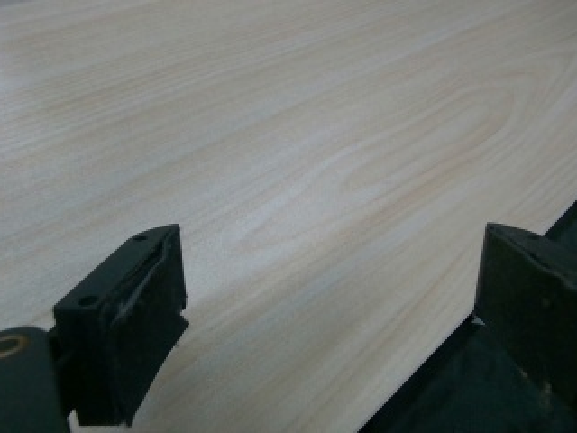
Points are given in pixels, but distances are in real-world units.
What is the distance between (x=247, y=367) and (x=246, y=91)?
0.373 feet

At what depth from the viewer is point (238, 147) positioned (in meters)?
0.16

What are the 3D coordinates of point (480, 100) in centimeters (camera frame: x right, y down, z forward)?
(10.5, -6.3, 20.8)

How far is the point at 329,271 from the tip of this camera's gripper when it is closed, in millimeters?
29

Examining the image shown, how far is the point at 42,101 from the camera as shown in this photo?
0.480ft

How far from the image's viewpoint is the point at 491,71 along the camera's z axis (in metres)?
0.22

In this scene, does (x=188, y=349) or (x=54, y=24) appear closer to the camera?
(x=188, y=349)

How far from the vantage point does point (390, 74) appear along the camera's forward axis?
0.20m

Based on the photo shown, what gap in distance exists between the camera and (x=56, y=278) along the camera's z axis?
118 millimetres

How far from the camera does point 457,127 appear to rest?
19.3 centimetres

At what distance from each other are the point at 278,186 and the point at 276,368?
0.217ft

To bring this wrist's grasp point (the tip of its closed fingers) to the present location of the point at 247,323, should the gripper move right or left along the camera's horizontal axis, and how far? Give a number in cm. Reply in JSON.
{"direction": "left", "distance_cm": 2.6}

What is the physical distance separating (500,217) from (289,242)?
0.324 ft

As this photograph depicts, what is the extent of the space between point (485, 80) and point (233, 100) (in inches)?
5.84

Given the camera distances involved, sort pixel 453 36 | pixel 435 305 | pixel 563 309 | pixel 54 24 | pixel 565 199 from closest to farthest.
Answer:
pixel 563 309
pixel 435 305
pixel 54 24
pixel 565 199
pixel 453 36

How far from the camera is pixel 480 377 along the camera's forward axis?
0.14 meters

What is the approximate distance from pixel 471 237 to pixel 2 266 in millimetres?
167

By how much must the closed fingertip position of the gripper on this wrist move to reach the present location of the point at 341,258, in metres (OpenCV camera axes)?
(0.006, 0.008, 0.030)

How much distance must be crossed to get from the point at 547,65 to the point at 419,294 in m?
0.20

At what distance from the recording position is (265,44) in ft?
0.62

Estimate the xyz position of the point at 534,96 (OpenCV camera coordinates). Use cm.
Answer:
(14.4, -7.0, 22.3)

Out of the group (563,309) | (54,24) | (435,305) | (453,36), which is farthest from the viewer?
(453,36)

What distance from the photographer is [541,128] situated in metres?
0.21

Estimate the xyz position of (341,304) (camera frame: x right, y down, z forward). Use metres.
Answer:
(0.019, 0.030, 0.134)

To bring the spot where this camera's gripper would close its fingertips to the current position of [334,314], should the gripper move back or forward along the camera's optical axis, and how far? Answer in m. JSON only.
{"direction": "forward", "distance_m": 0.019}

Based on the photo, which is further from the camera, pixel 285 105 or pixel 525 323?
pixel 285 105

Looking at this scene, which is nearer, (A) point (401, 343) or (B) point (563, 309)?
(B) point (563, 309)
